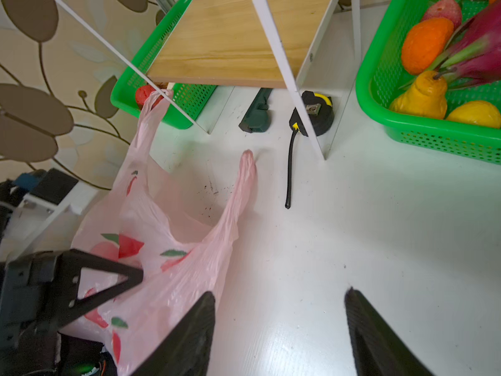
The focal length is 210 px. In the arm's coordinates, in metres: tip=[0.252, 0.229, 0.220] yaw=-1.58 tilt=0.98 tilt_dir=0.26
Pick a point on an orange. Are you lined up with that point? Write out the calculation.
Orange: pixel (427, 38)
Spot straight below the gripper: (339, 297)
Gap right in the picture ≈ 0.162 m
Gap up in the picture ≈ 0.288 m
Picture right, in the arm's axes = (cos(yaw), sin(yaw)) = (cos(-1.58), sin(-1.58)) = (-0.009, -1.000)
Picture up, in the arm's axes = (-sin(yaw), cos(yaw)) = (1.000, -0.009)
Move = gap right · picture right + gap up · picture up = 0.162 · (-0.009, -1.000) + 0.288 · (1.000, -0.009) = (0.287, -0.165) m
Goal = tip + move = (0.252, 0.229) + (0.287, -0.165) = (0.539, 0.064) m
Distance to move = √(0.287² + (-0.165)²) = 0.331 m
Lined up (within 0.02 m)? 0.331 ≥ 0.02, so no
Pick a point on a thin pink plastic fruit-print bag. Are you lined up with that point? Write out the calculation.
Thin pink plastic fruit-print bag: pixel (130, 227)
Spot straight below the gripper: (339, 297)
Gap right in the picture ≈ -0.238 m
Gap up in the picture ≈ 0.077 m
Picture right, in the arm's axes = (cos(yaw), sin(yaw)) = (cos(-1.58), sin(-1.58)) = (-0.009, -1.000)
Picture up, in the arm's axes = (-sin(yaw), cos(yaw)) = (1.000, -0.009)
Move = gap right · picture right + gap up · picture up = -0.238 · (-0.009, -1.000) + 0.077 · (1.000, -0.009) = (0.079, 0.237) m
Goal = tip + move = (0.252, 0.229) + (0.079, 0.237) = (0.331, 0.466) m
Distance to move = √(0.079² + 0.237²) = 0.250 m
Lined up (within 0.02 m)? 0.250 ≥ 0.02, so no
